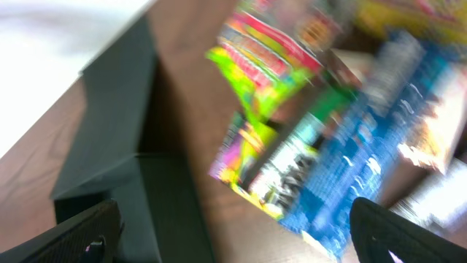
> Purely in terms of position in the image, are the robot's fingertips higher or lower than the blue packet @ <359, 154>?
Lower.
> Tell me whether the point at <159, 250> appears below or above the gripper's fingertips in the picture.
Below.
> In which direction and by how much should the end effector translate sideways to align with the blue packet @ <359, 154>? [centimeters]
Right: 8.9 cm.
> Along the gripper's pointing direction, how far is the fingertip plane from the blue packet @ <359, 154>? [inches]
2.8 in.
